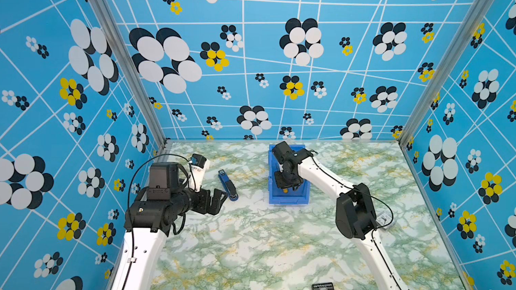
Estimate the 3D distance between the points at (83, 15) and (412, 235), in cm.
129.6
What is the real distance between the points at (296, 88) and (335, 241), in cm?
62.7
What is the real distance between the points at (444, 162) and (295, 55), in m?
0.71
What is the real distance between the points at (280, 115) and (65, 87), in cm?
77.4
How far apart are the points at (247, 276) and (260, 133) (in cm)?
65.8
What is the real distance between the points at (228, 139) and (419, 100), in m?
0.87
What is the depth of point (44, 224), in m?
0.62
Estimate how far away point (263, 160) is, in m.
1.15
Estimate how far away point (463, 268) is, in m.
0.88
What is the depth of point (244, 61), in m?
0.96
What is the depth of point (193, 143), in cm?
122.2
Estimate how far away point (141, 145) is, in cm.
109.9
